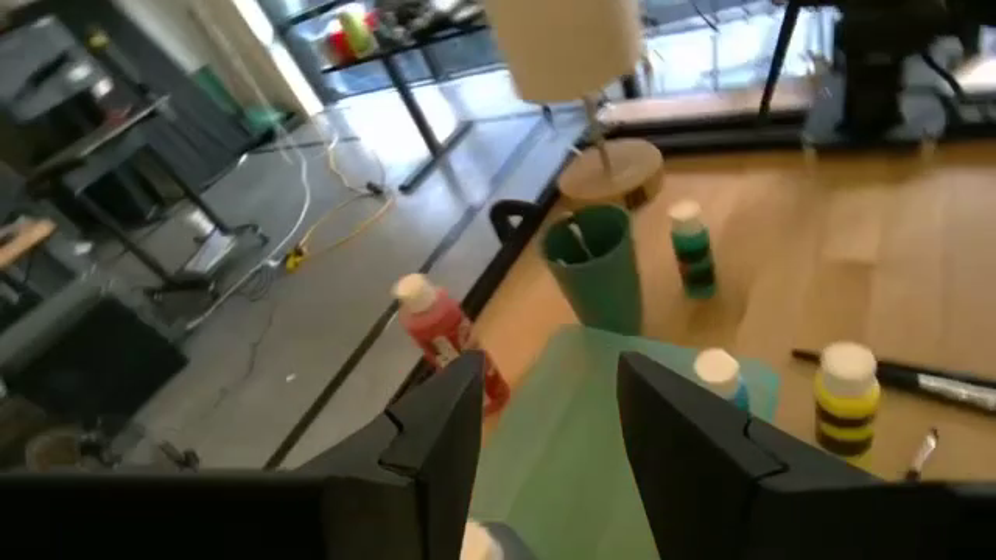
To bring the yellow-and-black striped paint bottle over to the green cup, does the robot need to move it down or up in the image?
Up.
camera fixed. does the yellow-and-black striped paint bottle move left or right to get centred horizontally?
Left.
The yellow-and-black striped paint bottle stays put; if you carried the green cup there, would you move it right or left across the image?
Right.
